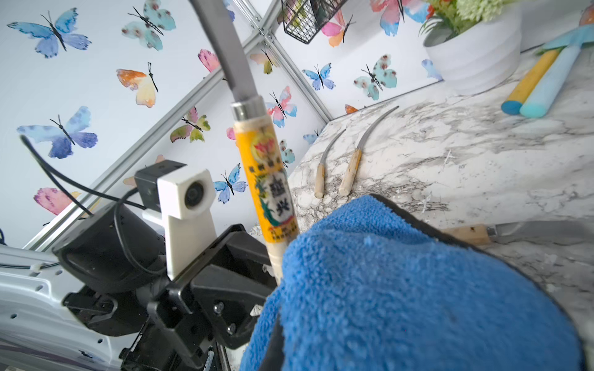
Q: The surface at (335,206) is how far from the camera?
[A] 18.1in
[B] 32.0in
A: [A]
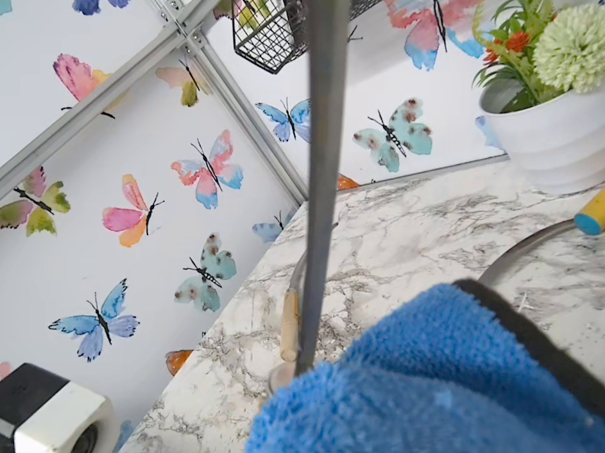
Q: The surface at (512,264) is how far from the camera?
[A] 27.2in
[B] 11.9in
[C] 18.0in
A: [C]
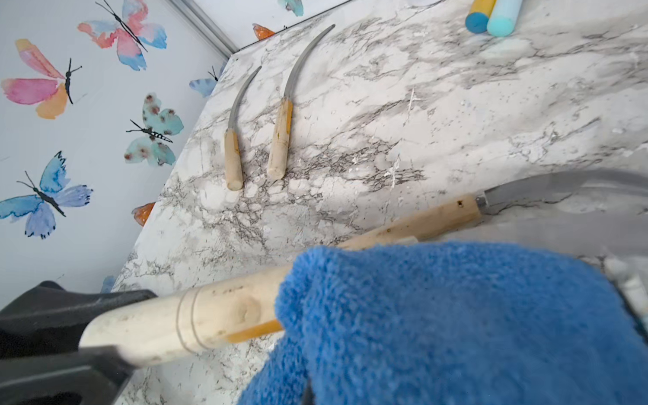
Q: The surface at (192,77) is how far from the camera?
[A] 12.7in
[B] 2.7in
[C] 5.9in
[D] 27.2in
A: [D]
